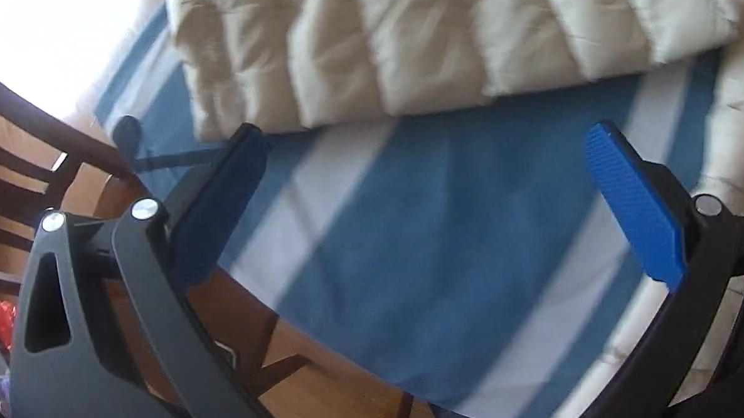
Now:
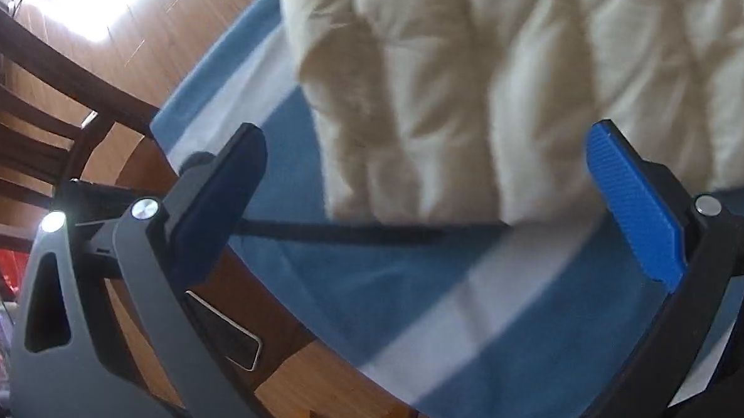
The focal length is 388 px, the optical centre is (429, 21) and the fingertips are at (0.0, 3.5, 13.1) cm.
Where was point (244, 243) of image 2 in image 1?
[151, 176]
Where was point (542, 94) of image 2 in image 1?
[319, 28]
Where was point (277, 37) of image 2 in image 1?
[170, 28]
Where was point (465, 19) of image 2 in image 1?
out of view
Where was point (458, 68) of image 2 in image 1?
[267, 21]
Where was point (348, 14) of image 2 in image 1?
out of view
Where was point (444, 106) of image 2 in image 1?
[258, 47]
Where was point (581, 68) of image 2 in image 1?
[350, 8]
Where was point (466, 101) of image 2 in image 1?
[272, 42]
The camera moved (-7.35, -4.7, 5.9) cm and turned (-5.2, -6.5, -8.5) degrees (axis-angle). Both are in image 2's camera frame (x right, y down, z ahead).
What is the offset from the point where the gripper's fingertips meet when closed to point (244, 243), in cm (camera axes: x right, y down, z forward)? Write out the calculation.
Same point in image 1: (151, 176)
Lens distortion: too large to triangulate
Estimated depth ≈ 13.9 cm
Right of the camera ≈ -8.4 cm
Down from the camera ≈ 10.0 cm
From the fingertips = (right, down, depth) − fingertips = (-8.4, 10.0, 13.9) − (0.0, 3.5, 13.1) = (-8.4, 6.5, 0.8) cm
If I closed now, would that point be between the fingertips? no
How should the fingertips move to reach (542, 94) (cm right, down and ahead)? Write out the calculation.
Same point in image 1: (319, 28)
Lens distortion: small
Without the rotation = (319, 28) rotated by (5.2, 6.5, 8.5) degrees = (368, -20)
Parallax in x = 368 − 542 = -174 px
Pixels from centre = 368 − 429 = -61 px
Depth = (focal length × move right − pixels from centre × move ahead) / parallax = (388 × (-7.35) − (-61) × 5.9) / (-174) = (-2851.8 − (-359.9)) / (-174) = -2491.9 / (-174) = 14.3 cm
Right of the camera ≈ 4.4 cm
Down from the camera ≈ 2.8 cm
From the fingertips = (right, down, depth) − fingertips = (4.4, 2.8, 14.3) − (0.0, 3.5, 13.1) = (4.4, -0.7, 1.2) cm
If I closed now, would that point be between the fingertips? maybe
